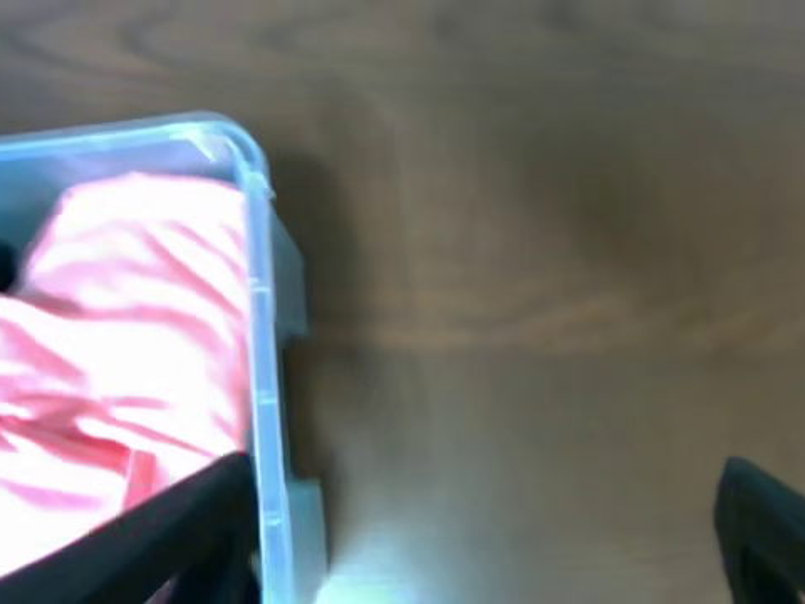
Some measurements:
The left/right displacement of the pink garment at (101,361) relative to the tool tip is seven inches left.
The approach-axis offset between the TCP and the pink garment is five inches.
